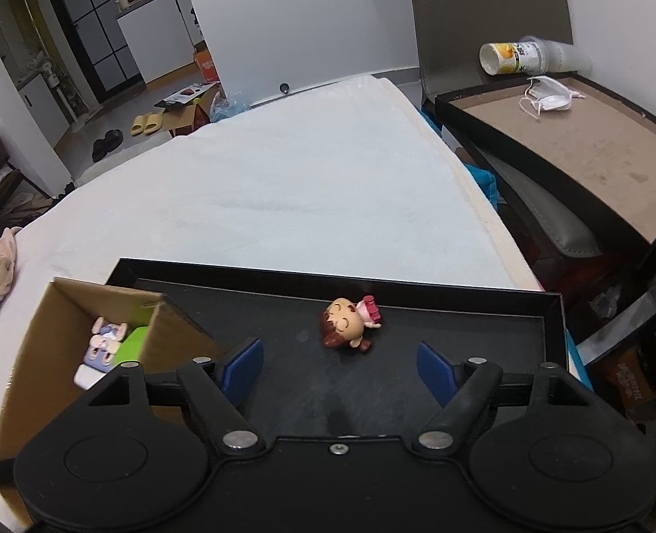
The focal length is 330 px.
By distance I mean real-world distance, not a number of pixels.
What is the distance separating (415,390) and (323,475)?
0.572ft

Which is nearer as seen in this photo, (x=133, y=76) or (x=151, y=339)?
(x=151, y=339)

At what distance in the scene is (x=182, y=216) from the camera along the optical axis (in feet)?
1.206

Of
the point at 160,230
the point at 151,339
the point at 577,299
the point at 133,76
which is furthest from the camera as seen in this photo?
the point at 133,76

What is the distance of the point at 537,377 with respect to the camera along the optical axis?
7.4 cm

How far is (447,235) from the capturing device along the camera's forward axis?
10.71 inches

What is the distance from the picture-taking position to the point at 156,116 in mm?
1544

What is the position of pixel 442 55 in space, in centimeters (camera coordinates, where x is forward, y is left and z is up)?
(47.7, -19.9, 37.5)

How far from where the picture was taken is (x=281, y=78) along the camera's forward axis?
4.124 feet

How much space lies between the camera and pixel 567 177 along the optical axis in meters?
0.261

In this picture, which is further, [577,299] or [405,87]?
[405,87]

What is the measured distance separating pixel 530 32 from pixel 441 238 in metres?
0.561

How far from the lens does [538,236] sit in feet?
0.964

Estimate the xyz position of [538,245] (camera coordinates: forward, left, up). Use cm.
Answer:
(29.8, -22.0, 2.1)

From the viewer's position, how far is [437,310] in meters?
0.232

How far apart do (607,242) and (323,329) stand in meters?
0.288

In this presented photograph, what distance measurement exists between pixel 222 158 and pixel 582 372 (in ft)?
1.528

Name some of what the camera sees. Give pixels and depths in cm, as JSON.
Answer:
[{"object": "black tray", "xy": [553, 321], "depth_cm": 19.0}, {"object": "little doll", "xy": [348, 324], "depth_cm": 21.3}]
